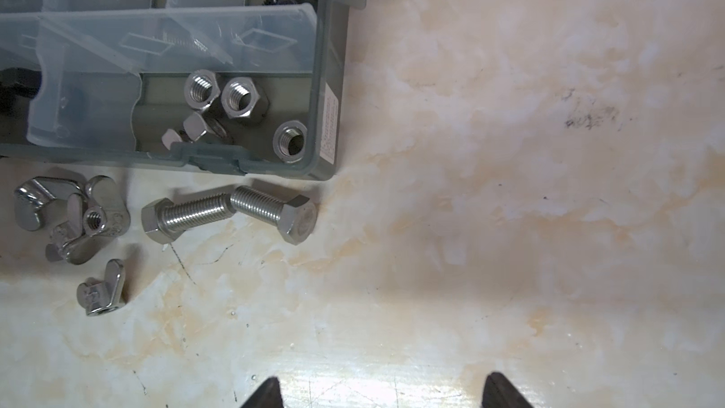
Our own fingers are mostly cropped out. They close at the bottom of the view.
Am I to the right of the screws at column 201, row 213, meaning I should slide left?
yes
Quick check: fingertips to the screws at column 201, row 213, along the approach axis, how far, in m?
0.106
